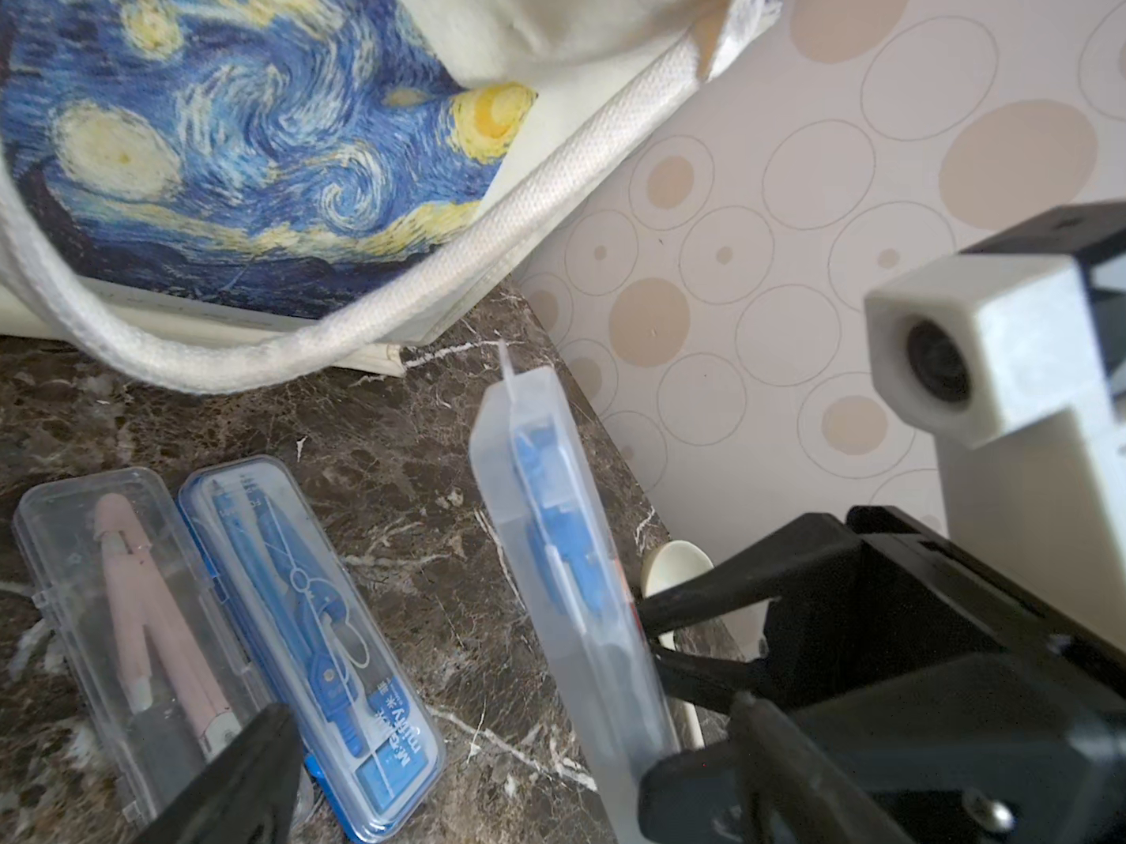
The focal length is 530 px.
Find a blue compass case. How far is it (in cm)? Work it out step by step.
Pixel: (318, 646)
Edge pixels: (215, 467), (409, 815)
Size in the image = √((409 − 215)² + (815 − 467)²) = 398 px
Physical size ≈ 15.7 cm
Depth = focal length × physical size ÷ size in the image = 530 × 15.7 ÷ 398 = 20.9 cm
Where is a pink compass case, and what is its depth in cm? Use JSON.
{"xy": [129, 613], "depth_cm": 18.4}
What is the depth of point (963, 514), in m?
0.136
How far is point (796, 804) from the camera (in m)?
0.073
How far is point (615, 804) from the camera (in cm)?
11.7
